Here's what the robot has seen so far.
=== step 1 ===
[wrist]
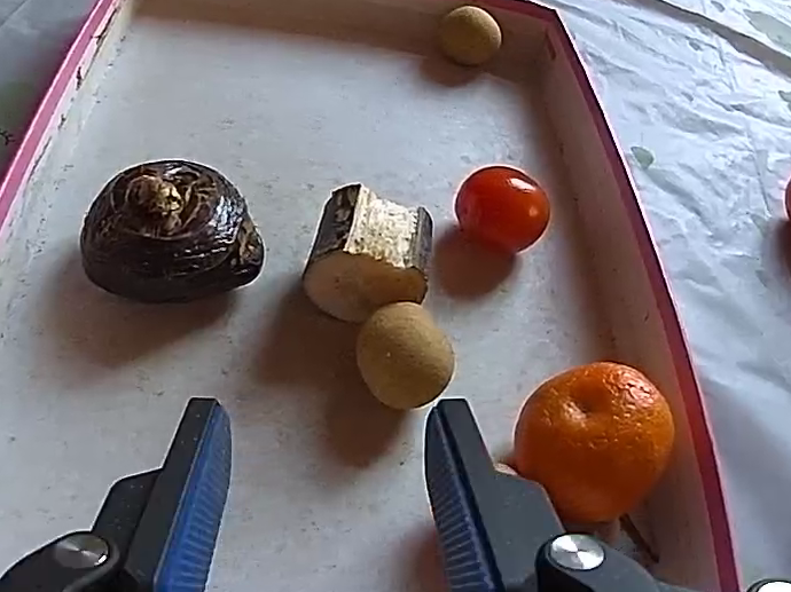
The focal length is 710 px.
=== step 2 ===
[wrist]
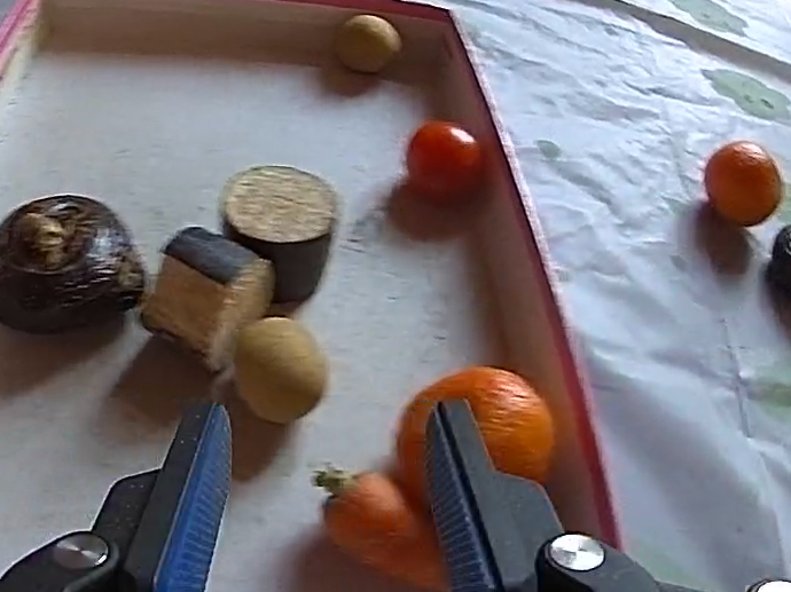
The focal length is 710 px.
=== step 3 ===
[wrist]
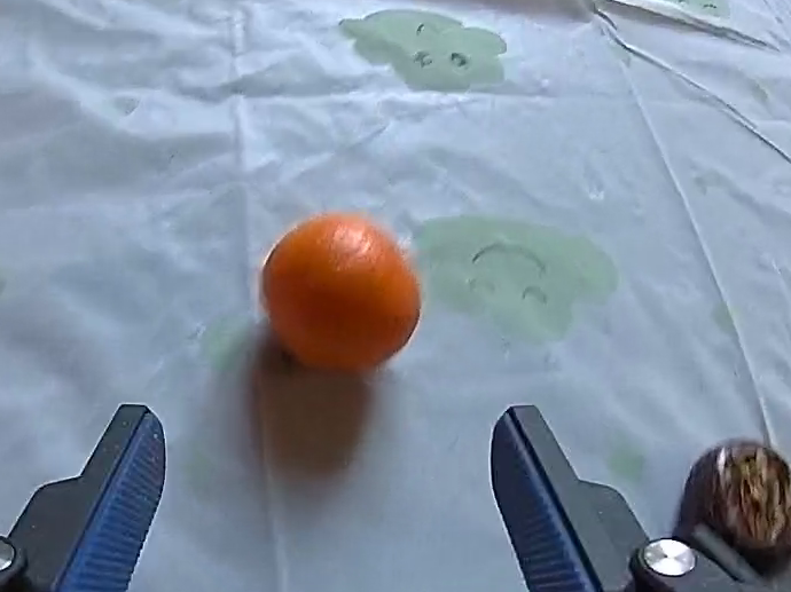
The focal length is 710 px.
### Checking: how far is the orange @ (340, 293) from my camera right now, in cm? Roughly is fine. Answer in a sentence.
It's 16cm away.

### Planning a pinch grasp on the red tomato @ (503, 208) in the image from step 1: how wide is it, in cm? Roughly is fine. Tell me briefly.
About 3cm, judging by the image.

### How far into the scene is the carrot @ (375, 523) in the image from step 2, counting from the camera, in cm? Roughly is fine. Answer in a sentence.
The carrot @ (375, 523) in the image from step 2 sits about 15cm away.

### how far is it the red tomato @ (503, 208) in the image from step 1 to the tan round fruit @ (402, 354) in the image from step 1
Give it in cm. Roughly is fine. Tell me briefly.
Somewhere around 7cm.

